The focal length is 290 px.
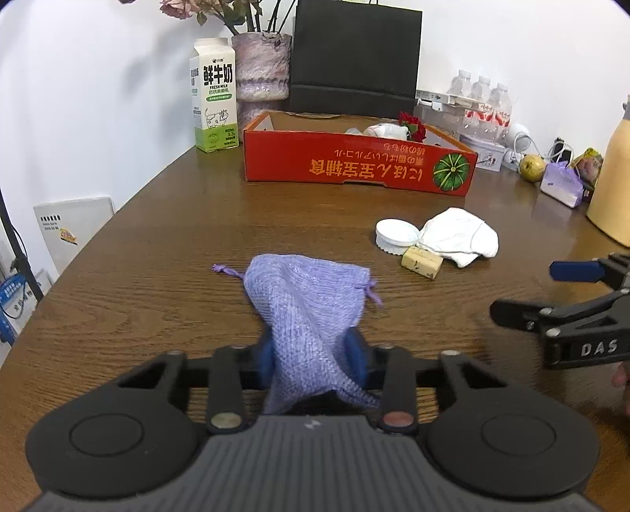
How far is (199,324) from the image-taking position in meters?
0.175

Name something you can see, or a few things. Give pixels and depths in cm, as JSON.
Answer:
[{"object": "brown wooden table", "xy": [157, 252], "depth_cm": 23.7}]

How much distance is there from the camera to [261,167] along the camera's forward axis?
0.361 meters

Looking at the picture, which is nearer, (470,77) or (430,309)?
(430,309)

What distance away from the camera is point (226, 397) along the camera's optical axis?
2.70 inches

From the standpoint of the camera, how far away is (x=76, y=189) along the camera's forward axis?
682mm

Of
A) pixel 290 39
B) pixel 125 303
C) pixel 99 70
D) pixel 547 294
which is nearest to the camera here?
pixel 125 303

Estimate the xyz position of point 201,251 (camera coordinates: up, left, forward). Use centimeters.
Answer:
(1.0, 9.6, 24.1)

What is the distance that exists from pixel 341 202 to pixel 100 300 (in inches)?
10.52

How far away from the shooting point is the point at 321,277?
19.4cm

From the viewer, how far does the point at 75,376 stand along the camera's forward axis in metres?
0.127

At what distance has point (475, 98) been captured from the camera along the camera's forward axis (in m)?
0.572

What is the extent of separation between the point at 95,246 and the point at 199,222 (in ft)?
0.385

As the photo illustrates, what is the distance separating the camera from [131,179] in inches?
27.08

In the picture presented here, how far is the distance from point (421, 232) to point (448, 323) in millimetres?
108

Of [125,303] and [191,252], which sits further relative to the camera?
[191,252]

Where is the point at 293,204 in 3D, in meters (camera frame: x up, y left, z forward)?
(0.065, 0.022, 0.322)

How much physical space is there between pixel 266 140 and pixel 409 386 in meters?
0.333
